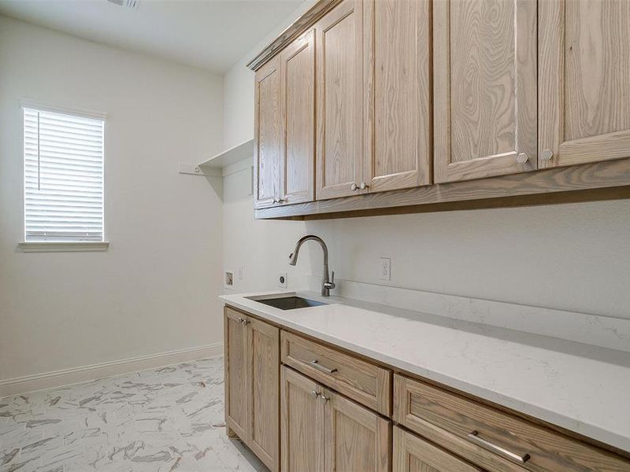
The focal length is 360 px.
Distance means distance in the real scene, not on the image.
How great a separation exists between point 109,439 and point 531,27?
2.91 meters

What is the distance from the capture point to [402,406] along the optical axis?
108 centimetres

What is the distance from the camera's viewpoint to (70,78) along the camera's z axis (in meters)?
3.15

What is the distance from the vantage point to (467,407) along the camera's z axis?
90cm

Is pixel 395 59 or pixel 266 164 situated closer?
pixel 395 59

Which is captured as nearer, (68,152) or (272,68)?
(272,68)

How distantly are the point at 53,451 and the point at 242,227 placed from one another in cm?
207

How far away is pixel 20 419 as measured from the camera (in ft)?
8.35

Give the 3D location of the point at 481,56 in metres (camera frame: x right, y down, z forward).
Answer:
(0.53, -0.57, 1.13)

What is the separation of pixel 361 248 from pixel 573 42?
1369mm

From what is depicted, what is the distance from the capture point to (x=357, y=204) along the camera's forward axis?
5.39 feet

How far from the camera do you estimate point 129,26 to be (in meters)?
2.98

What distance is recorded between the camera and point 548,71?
965 millimetres

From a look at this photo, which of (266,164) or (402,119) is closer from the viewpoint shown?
(402,119)

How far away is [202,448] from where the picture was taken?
2149 millimetres

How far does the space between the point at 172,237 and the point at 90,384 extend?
1.42 meters

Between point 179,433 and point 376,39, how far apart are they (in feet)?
8.15

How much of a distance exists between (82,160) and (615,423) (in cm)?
376

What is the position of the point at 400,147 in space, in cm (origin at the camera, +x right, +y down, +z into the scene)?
(34, -35, 142)

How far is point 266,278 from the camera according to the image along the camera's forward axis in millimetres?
3089

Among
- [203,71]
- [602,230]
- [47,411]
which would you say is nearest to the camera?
[602,230]

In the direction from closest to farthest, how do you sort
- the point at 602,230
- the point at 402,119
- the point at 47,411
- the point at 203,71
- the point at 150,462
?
1. the point at 602,230
2. the point at 402,119
3. the point at 150,462
4. the point at 47,411
5. the point at 203,71

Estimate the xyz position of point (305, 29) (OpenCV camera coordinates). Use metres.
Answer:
(-0.05, -1.11, 1.94)
